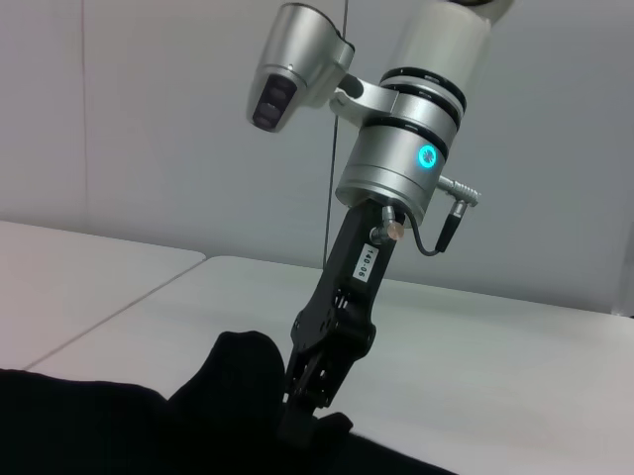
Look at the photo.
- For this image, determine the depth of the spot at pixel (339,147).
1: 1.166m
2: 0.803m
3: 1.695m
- 2: 0.803m
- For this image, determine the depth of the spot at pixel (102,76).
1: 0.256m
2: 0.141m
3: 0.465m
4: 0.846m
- 4: 0.846m
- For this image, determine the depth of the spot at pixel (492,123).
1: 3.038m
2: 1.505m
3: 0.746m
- 3: 0.746m
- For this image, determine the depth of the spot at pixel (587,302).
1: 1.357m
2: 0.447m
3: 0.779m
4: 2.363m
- 3: 0.779m
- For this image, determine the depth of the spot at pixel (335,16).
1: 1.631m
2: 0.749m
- 2: 0.749m
